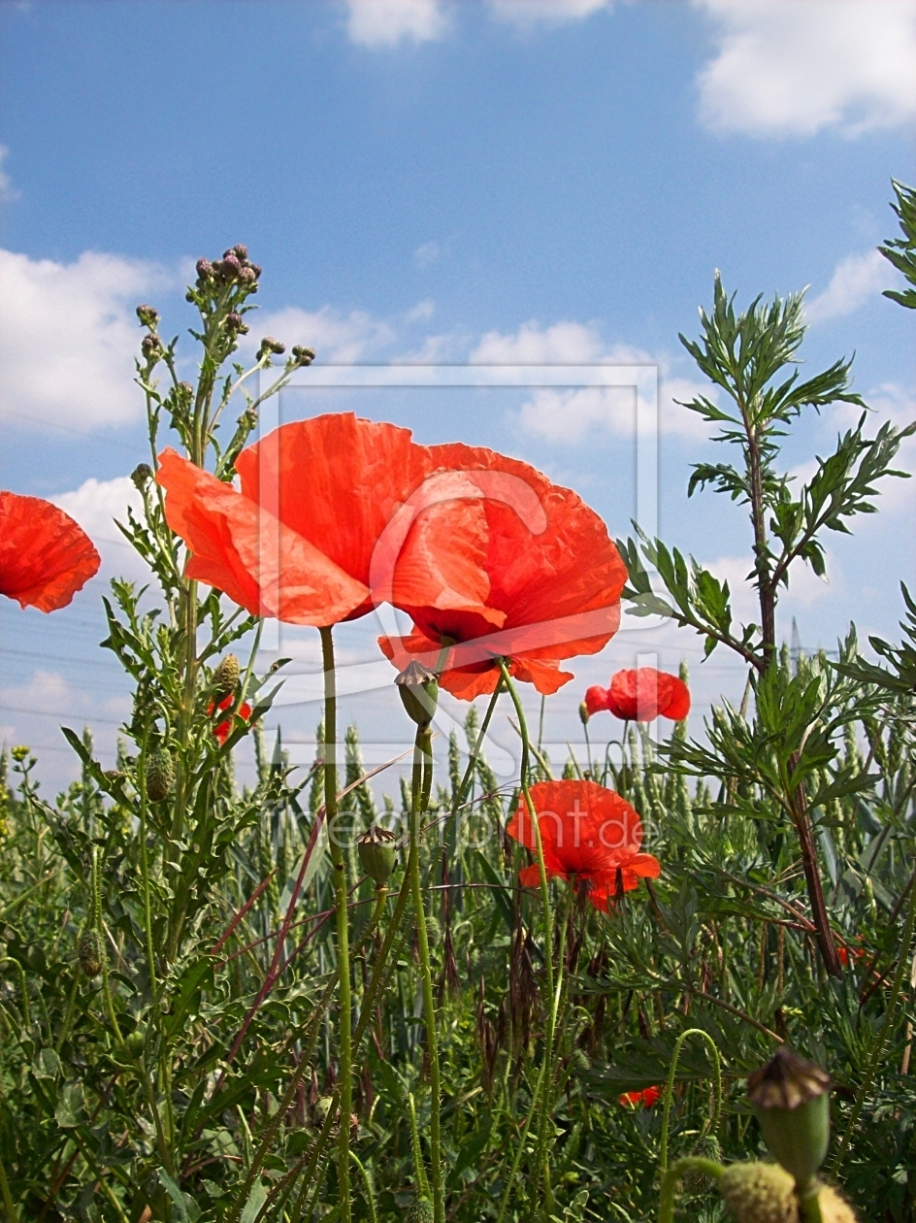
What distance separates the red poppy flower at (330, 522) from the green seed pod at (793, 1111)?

167 millimetres

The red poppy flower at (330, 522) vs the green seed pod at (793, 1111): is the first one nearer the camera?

no

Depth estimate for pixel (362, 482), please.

350 millimetres

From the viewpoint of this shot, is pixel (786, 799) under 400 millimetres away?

no

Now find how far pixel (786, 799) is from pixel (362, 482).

194 millimetres

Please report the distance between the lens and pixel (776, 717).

462 millimetres

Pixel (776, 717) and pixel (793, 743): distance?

9 millimetres

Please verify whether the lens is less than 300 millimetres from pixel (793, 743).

no

